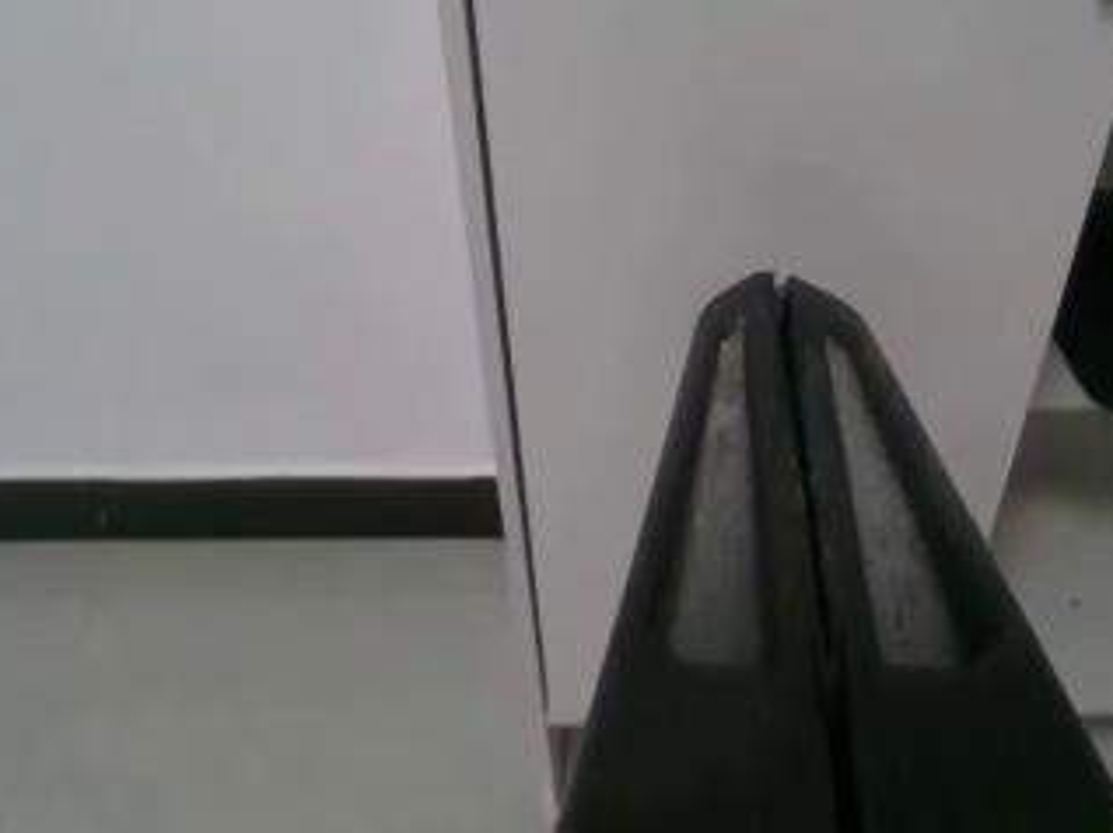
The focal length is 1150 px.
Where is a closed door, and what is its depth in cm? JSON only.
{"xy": [761, 1], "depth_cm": 39.3}
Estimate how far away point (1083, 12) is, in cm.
40.6
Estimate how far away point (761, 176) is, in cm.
44.0
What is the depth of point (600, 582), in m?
0.59
